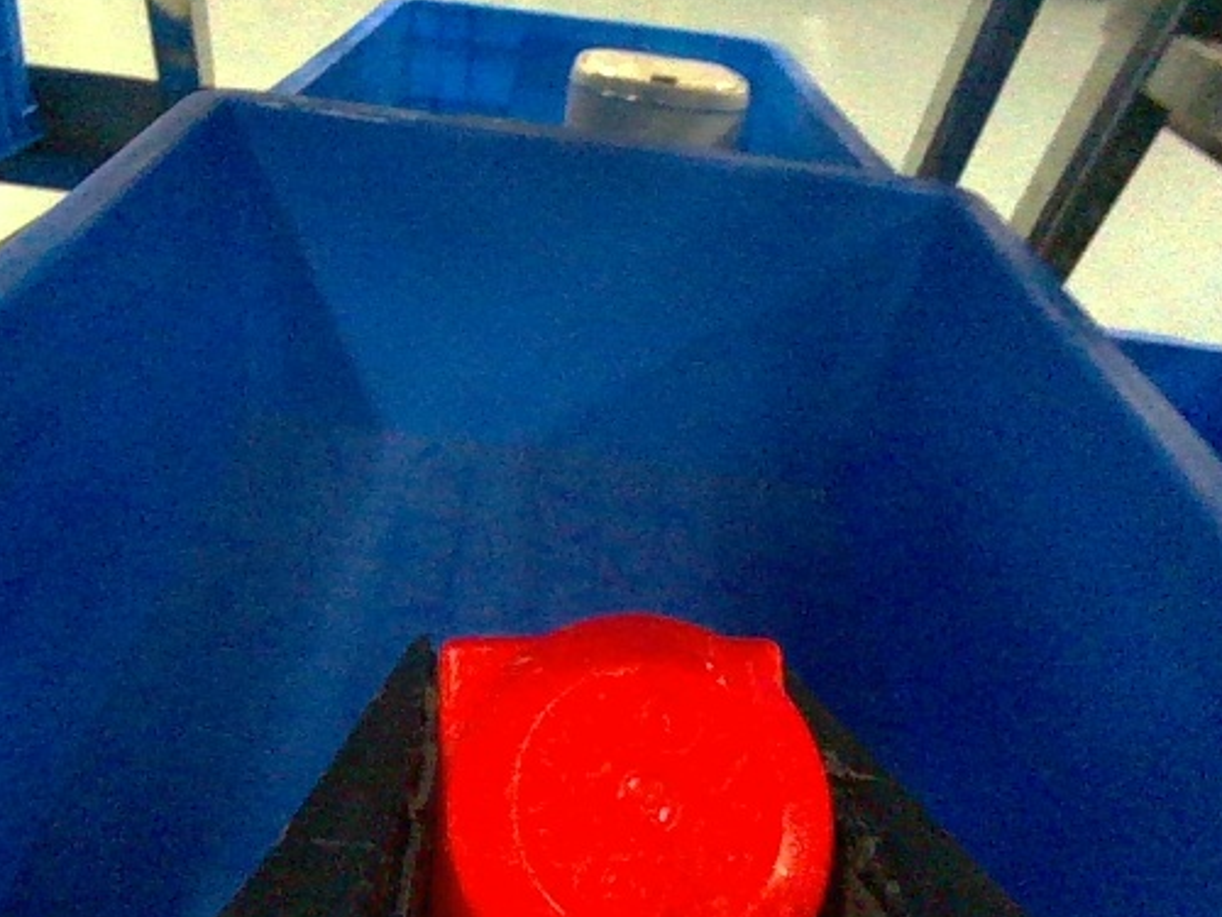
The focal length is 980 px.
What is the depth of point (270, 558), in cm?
44.8
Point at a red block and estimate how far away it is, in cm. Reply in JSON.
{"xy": [634, 852], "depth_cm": 6.7}
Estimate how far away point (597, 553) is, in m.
0.474
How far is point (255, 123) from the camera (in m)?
0.445
